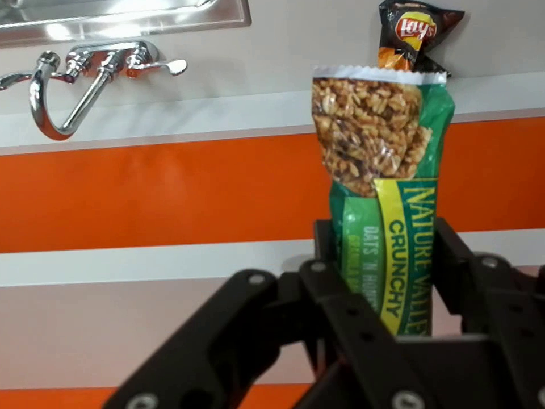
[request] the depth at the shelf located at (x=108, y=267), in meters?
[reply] About 0.271 m.
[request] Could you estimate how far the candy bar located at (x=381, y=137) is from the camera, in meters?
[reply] Looks like 0.139 m.
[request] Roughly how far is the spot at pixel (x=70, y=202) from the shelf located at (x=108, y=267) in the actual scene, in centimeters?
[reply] Around 42.5 cm.
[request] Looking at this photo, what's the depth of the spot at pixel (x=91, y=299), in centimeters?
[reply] It's 28.1 cm away.
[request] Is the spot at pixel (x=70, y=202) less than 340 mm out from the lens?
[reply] No
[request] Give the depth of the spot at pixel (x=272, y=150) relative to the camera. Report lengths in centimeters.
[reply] 66.2 cm.
